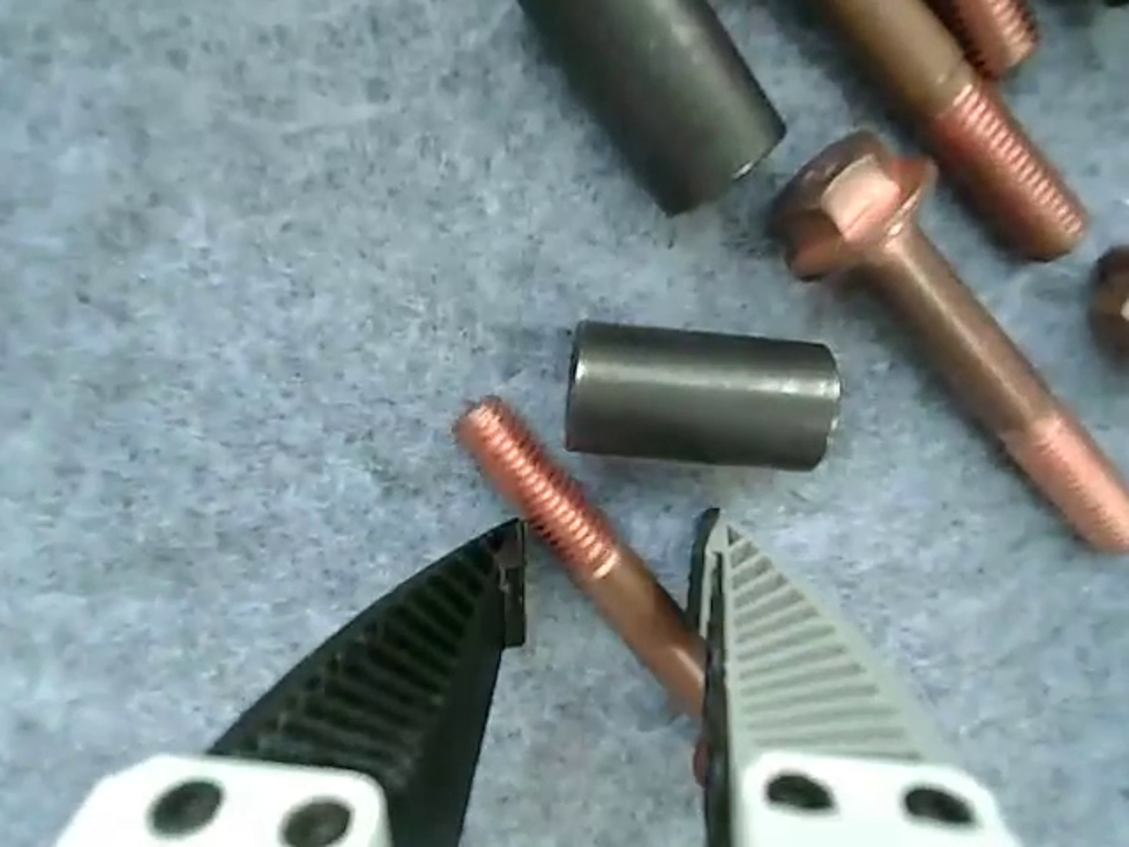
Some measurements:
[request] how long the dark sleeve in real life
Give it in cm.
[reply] 3.3 centimetres.
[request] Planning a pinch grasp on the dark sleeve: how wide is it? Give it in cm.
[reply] 1.7 centimetres.
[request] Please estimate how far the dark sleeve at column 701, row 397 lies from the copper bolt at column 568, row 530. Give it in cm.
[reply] 2.4 centimetres.
